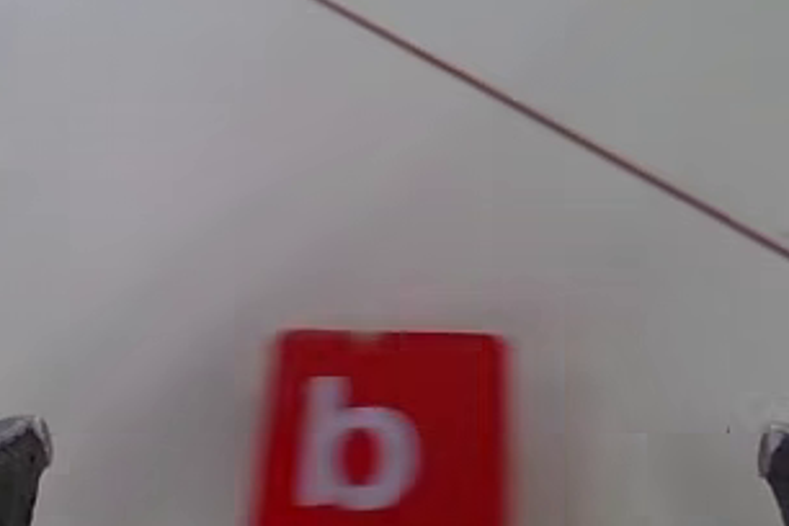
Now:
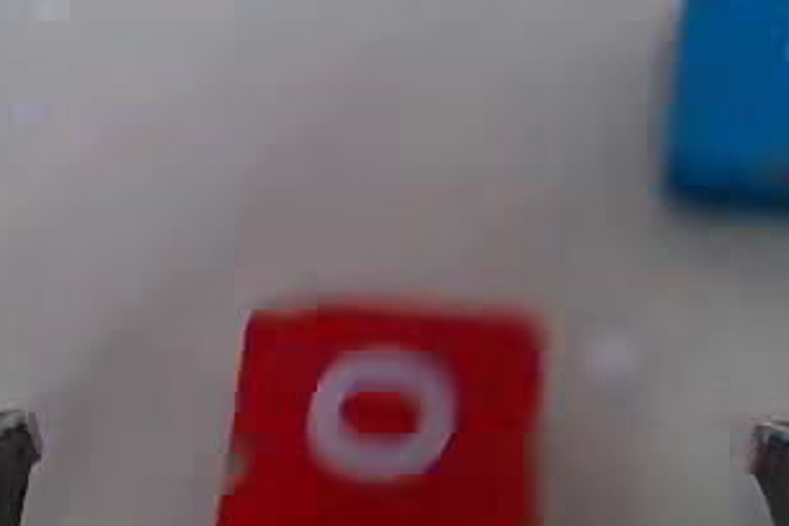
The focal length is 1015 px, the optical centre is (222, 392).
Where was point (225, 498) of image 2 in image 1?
moved
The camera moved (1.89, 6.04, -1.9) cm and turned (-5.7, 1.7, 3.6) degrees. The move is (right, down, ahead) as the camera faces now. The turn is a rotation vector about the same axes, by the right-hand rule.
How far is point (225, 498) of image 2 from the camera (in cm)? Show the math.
Match in image 1: it moved, so can't triangulate
Depth ≈ 9.9 cm
